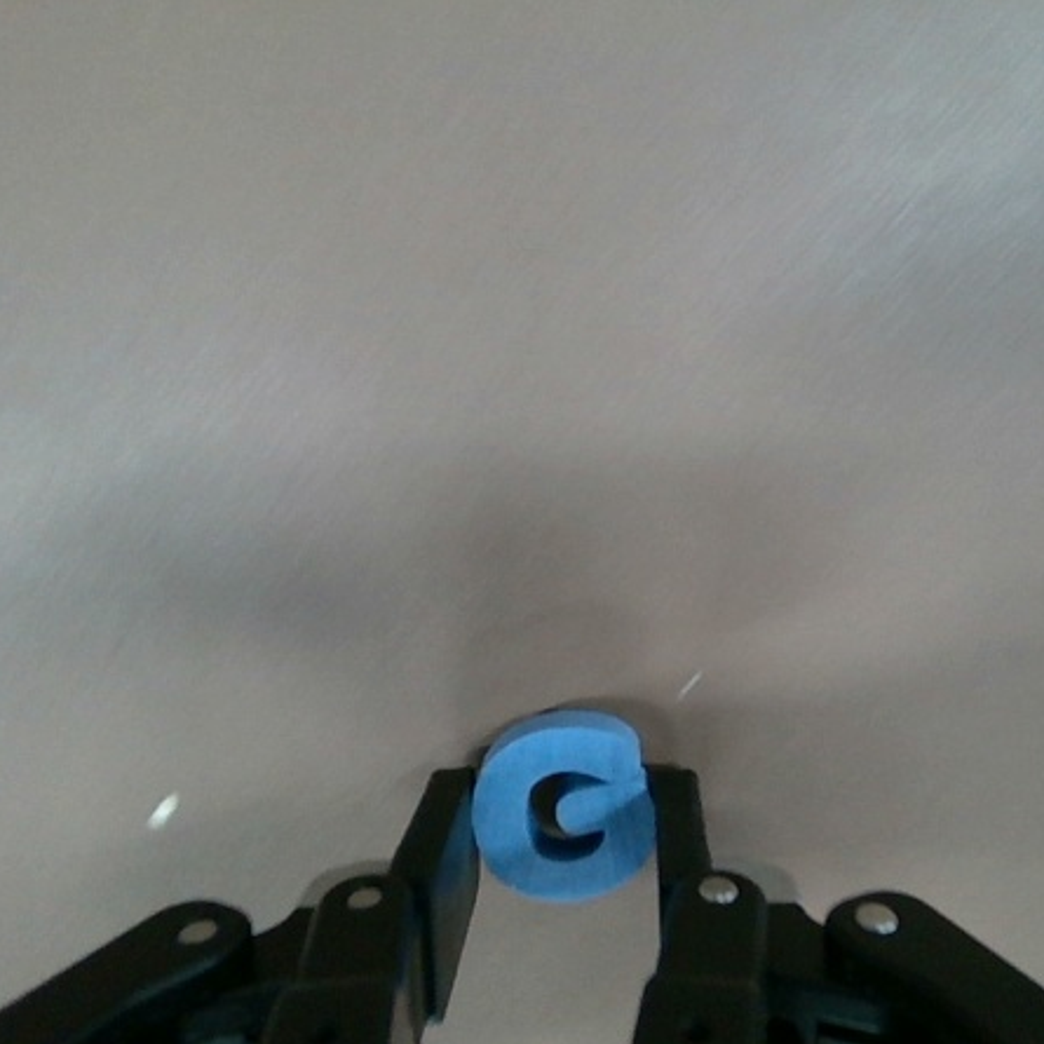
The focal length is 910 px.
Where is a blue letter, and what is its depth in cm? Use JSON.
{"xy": [561, 805], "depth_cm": 15.3}
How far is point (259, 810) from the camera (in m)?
0.17
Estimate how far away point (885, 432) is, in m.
0.15
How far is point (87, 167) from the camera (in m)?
0.16
